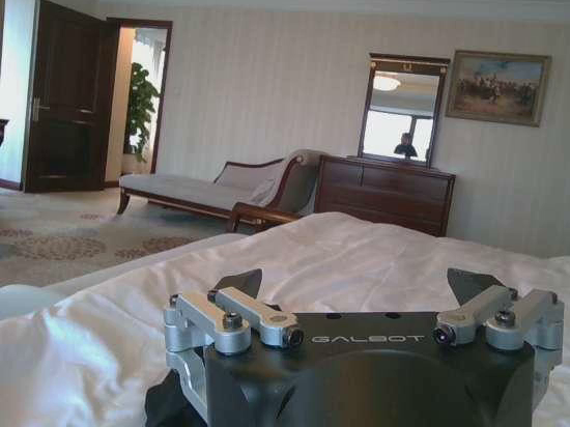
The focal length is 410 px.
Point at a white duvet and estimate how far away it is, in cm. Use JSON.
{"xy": [81, 360], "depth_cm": 54.3}
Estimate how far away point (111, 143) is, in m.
4.77
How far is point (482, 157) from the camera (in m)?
3.51
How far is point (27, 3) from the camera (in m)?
3.91
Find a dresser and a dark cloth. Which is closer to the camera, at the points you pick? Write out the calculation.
Dresser: at (408, 196), depth ≈ 325.6 cm
Dark cloth: at (406, 149), depth ≈ 367.3 cm
Depths: 325.6 < 367.3
Closer: dresser
